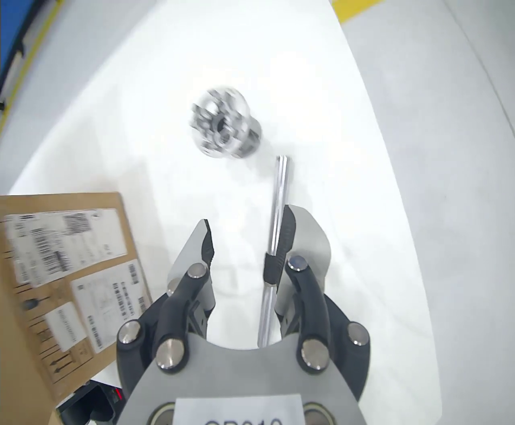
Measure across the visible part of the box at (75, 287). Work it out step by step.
Actual size ≈ 24.1 cm
Opposite edges: (75, 193), (75, 390)
Size in pixels = 390 − 193 = 197 px
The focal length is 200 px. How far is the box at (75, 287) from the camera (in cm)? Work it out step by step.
Depth = focal length × actual size / size in pixels = 200 × 24.1 / 197 = 24.5 cm
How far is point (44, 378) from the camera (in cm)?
18.8
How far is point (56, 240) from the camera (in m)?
0.233
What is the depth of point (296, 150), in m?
0.203
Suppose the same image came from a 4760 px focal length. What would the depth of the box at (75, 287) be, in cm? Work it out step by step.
Depth = focal length × actual size / size in pixels = 4760 × 24.1 / 197 = 582.3 cm
